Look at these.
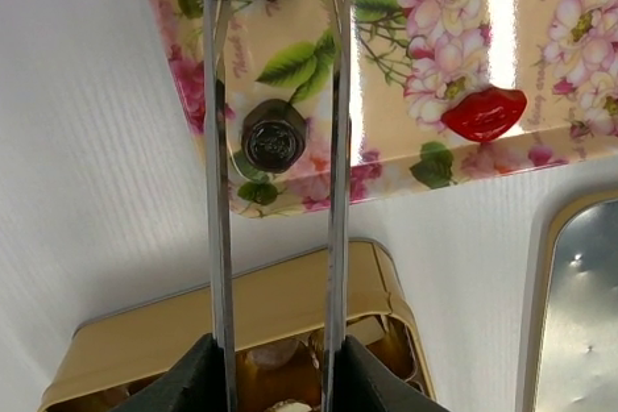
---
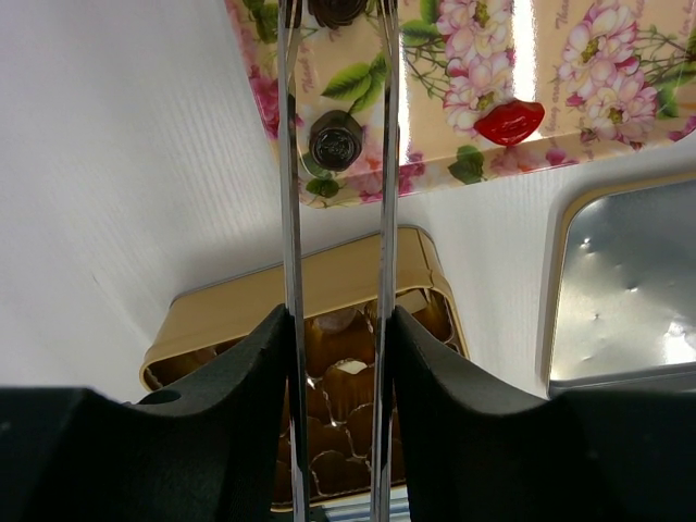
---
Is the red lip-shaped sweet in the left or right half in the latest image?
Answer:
right
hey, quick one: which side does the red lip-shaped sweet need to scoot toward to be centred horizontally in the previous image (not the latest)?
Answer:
left
